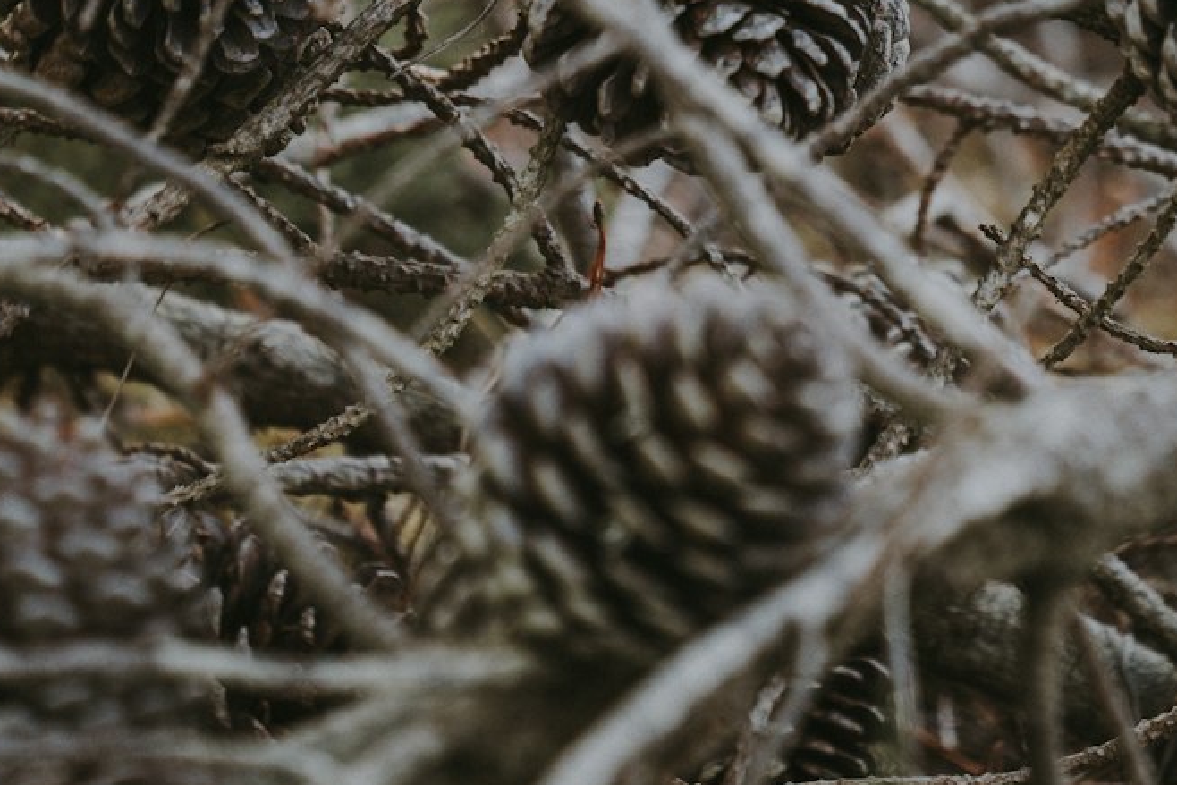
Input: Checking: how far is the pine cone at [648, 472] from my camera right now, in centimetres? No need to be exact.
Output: 43 cm from the camera.
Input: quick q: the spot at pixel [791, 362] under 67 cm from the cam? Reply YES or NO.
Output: YES
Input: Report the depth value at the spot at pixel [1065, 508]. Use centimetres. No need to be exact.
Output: About 44 cm.
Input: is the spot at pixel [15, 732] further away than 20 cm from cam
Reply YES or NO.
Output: YES
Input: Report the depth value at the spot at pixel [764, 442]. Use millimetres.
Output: It's roughly 434 mm from the lens.
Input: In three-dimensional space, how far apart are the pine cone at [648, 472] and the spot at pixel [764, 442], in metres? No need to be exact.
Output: Approximately 0.02 m.
